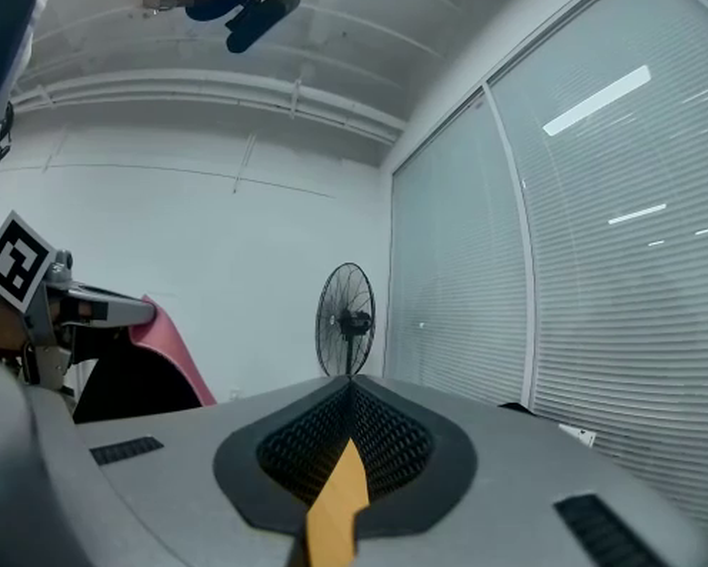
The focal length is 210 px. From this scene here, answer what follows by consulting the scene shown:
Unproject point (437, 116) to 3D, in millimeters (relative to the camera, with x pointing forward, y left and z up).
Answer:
(1197, -580, 1155)

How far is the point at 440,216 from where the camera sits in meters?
1.177

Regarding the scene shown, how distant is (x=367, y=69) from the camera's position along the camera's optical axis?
149.1cm

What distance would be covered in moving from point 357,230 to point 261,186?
0.914 metres

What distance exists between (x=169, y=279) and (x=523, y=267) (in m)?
2.143

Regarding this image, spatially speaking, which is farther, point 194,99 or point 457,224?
point 194,99

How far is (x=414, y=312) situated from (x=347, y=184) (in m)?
1.323

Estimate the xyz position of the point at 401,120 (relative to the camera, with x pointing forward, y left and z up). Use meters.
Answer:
(1.561, -0.414, 1.410)

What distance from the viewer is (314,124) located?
1885mm

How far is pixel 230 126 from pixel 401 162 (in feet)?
5.396

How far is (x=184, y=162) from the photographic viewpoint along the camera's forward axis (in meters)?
1.432

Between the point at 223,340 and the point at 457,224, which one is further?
the point at 223,340

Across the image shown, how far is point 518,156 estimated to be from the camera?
69.1 centimetres

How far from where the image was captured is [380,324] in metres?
1.659

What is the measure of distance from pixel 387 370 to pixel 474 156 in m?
1.485

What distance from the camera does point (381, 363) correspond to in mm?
1614

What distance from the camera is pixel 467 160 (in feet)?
3.228

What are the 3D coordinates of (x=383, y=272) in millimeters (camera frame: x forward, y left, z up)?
(1738, -237, 91)

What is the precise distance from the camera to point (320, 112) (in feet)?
4.855

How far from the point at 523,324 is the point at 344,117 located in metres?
1.929
